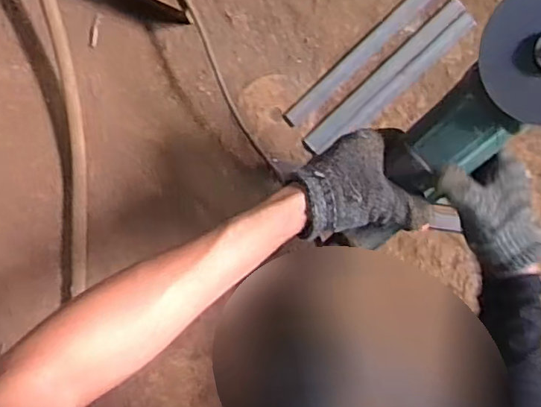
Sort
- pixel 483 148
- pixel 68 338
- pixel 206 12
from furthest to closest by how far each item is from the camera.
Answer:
1. pixel 206 12
2. pixel 483 148
3. pixel 68 338

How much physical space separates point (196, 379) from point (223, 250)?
1.045ft

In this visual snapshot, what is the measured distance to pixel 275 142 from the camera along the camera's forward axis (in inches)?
26.38

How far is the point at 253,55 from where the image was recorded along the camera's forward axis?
67.5 centimetres

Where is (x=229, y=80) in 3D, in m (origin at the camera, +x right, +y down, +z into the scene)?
(-0.049, -0.146, 0.674)

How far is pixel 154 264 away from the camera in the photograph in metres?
0.42

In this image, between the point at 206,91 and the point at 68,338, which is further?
the point at 206,91

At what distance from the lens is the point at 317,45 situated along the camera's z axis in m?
0.67

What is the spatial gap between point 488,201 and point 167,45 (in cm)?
42.1

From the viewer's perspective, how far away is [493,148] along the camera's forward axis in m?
0.45

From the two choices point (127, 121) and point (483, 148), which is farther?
point (127, 121)

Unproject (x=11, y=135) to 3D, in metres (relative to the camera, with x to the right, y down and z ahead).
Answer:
(-0.307, -0.080, 0.683)

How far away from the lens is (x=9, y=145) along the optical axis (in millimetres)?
684

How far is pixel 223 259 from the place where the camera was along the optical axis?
1.415 ft

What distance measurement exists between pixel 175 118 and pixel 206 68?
2.73 inches

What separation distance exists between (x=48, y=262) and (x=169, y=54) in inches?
11.45

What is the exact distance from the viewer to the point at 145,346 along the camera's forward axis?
406 mm

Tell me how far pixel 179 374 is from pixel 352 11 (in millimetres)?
487

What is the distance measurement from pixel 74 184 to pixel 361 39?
0.38 meters

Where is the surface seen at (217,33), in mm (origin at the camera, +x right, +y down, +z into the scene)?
(-62, -201, 673)

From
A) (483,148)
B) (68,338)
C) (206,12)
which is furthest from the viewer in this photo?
(206,12)

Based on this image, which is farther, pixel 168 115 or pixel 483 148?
pixel 168 115

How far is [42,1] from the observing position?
632 millimetres
